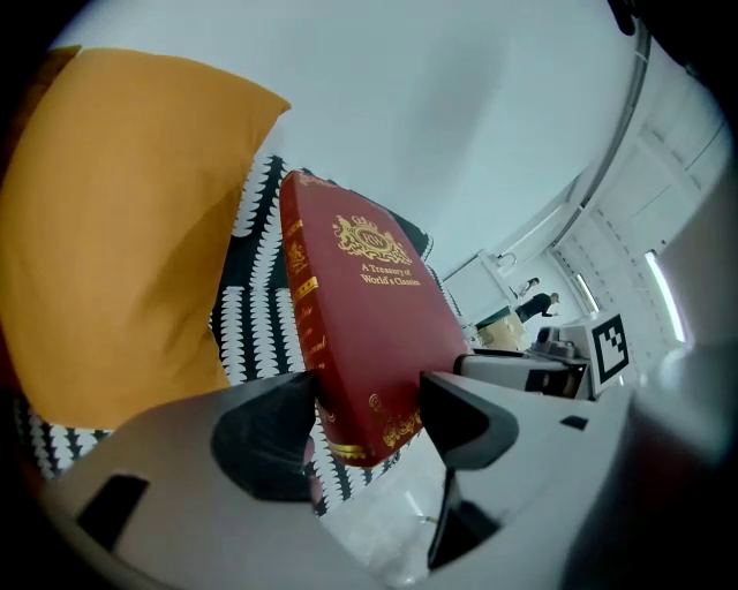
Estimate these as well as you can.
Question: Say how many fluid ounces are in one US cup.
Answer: 8 fluid ounces

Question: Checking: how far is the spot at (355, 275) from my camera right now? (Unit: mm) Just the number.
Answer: 112

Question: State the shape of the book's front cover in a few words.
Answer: Rectangular

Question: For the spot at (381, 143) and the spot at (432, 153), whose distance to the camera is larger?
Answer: spot at (432, 153)

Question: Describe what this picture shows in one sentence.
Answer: A gripper holds a dark red book with gold decoration in front of a black-and-white patterned fabric, next to an orange cushion, with people in the background.

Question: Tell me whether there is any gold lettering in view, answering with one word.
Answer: Yes

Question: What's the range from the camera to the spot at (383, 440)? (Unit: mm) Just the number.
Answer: 67

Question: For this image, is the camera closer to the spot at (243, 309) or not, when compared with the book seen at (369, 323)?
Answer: No

